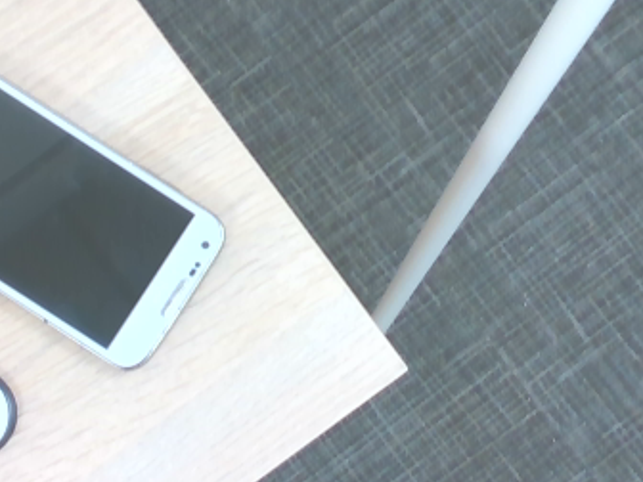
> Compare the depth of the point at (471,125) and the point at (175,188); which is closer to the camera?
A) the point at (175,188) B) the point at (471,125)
A
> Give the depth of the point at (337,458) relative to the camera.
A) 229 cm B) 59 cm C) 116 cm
C
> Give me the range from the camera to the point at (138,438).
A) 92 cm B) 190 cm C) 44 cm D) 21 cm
C
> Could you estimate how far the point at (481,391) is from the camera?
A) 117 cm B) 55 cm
A
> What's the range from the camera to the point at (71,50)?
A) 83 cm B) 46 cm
B
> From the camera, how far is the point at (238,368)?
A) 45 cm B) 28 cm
A
